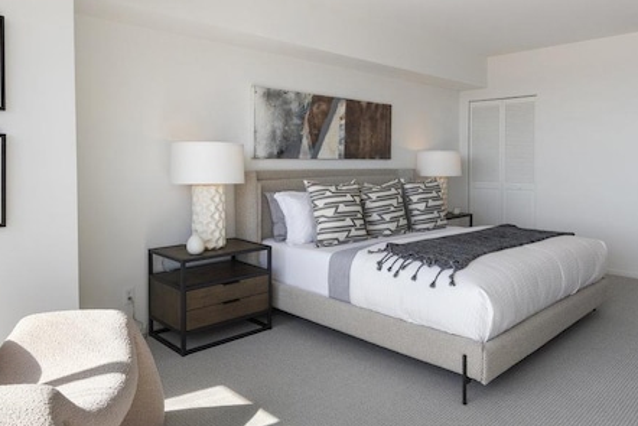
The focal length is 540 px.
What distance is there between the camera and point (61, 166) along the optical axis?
3.08 m

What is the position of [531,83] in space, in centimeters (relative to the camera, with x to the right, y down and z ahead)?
(245, -149, 616)

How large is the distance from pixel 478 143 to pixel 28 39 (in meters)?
5.20

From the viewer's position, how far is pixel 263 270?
4037mm

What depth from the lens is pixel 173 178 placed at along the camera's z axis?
12.8 feet

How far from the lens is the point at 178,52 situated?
162 inches

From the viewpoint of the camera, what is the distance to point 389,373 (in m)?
3.16

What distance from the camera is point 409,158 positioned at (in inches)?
242

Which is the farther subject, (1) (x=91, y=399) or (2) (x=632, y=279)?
(2) (x=632, y=279)

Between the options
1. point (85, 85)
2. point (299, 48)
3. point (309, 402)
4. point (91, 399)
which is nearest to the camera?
point (91, 399)

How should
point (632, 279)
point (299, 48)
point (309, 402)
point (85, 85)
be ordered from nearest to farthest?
point (309, 402) < point (85, 85) < point (299, 48) < point (632, 279)

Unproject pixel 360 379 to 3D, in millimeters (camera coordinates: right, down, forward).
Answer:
(240, 961, 3082)

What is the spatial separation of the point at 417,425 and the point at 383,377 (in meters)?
0.59

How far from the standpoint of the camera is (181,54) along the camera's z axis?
414cm

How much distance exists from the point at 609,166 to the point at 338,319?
380cm

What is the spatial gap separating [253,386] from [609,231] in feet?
14.6

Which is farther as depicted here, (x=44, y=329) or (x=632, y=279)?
(x=632, y=279)

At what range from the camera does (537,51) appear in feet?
20.0

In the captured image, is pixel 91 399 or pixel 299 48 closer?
pixel 91 399

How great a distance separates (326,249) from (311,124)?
1.53 metres

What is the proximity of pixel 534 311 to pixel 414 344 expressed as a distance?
0.76 metres

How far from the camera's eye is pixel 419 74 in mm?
5631

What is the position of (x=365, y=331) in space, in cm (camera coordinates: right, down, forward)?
(29, 74, 332)
